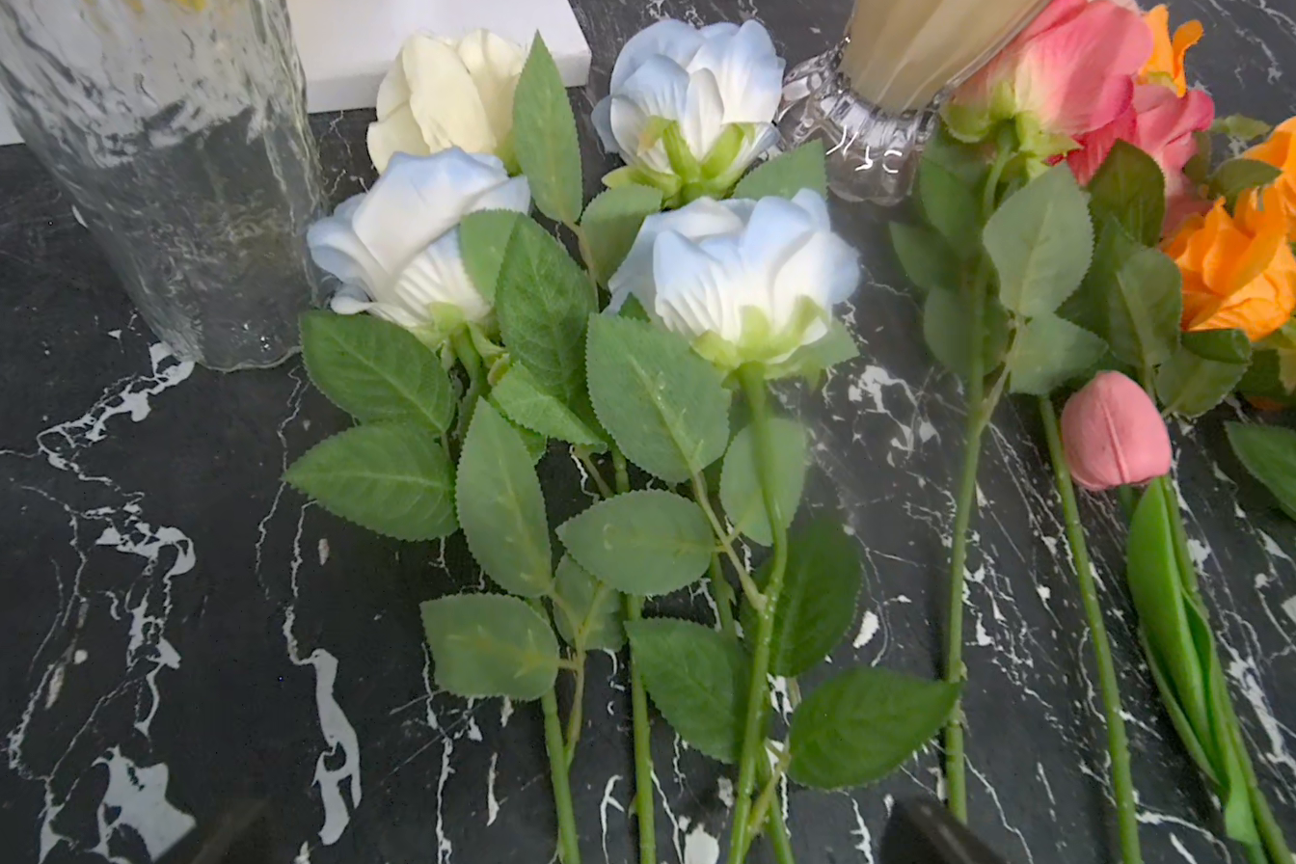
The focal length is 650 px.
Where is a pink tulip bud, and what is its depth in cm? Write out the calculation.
Position in the image: (1115, 435)
Edge pixels: (1102, 372), (1124, 483)
Apparent span = sqrt((1124 - 1102)**2 + (483 - 372)**2) = 113 px
Real span ~ 4.3 cm
Depth = focal length * real span / apparent span = 650 * 4.3 / 113 = 24.7 cm
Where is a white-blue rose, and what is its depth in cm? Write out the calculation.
Position in the image: (684, 113)
Edge pixels: (594, 109), (775, 113)
Apparent span = sqrt((775 - 594)**2 + (113 - 109)**2) = 181 px
Real span ~ 7.7 cm
Depth = focal length * real span / apparent span = 650 * 7.7 / 181 = 27.7 cm
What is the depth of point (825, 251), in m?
0.21
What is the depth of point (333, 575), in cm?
21.9
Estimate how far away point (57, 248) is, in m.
0.25
